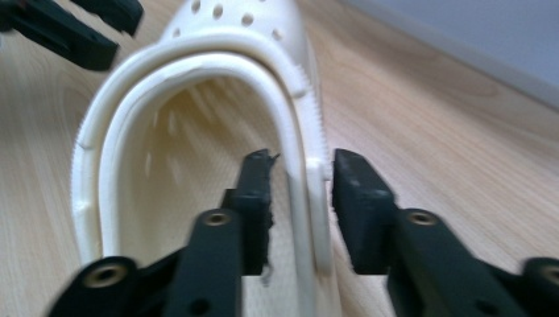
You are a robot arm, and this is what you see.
[request] The spot at pixel (x=211, y=44) or the spot at pixel (x=63, y=131): which one is nearer the camera?
(A) the spot at pixel (x=63, y=131) (B) the spot at pixel (x=211, y=44)
[reply] (B) the spot at pixel (x=211, y=44)
[request] How far from the camera would you say the spot at pixel (x=194, y=151) is?
(A) 290 mm (B) 127 mm (C) 192 mm (D) 84 mm
[reply] (C) 192 mm
[request] camera to the spot at pixel (x=488, y=62) distance pls
(A) 83 mm (B) 172 mm
[reply] (B) 172 mm
[request] please estimate depth for the spot at pixel (x=438, y=198)
(A) 149 mm (B) 254 mm (C) 433 mm (D) 88 mm
[reply] (A) 149 mm
[request] How far does the camera sit from the spot at pixel (x=535, y=225)?
(A) 135 mm (B) 63 mm
[reply] (A) 135 mm
[request] How far is the spot at pixel (x=488, y=62) from the spot at pixel (x=62, y=46)?
(A) 494 mm (B) 240 mm
[reply] (B) 240 mm
